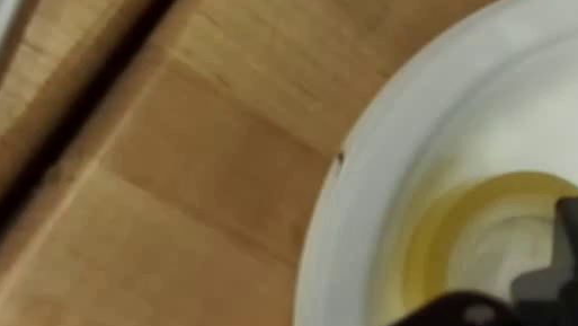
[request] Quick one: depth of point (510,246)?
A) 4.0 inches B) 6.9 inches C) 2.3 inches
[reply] B
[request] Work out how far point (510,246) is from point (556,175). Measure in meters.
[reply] 0.019 meters
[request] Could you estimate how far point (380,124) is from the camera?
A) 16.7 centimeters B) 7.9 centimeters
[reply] A
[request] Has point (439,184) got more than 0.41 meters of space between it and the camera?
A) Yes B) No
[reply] B
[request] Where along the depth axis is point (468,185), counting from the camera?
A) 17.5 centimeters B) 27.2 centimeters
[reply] A
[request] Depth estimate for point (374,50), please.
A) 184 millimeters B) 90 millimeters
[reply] A
